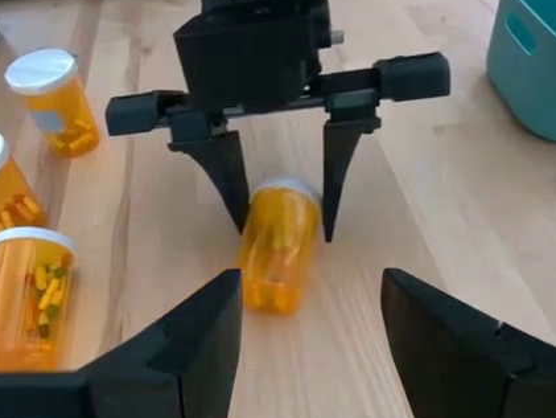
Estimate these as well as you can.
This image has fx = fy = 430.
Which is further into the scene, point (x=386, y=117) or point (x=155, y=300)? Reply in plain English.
Point (x=386, y=117), I'd say.
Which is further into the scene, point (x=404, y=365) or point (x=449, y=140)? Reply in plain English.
Point (x=449, y=140), I'd say.
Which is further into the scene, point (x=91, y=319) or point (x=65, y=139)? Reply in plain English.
Point (x=65, y=139), I'd say.
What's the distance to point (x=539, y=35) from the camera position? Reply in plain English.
Close to 29 centimeters.
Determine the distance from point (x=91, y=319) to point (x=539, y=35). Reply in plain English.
About 33 centimeters apart.
